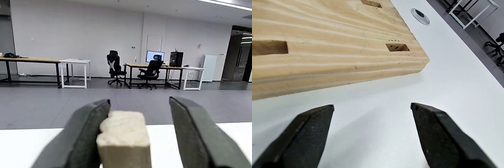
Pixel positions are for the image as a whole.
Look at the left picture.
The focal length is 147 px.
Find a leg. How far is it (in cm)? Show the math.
Pixel: (125, 167)
Opposite edges: (101, 160), (150, 157)
Apparent size = √((150 - 101)² + (160 - 157)²) = 49 px
Actual size ≈ 2.4 cm
Depth = focal length × actual size / apparent size = 147 × 2.4 / 49 = 7.2 cm
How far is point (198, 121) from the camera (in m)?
0.069
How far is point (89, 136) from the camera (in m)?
0.068
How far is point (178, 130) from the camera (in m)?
0.087
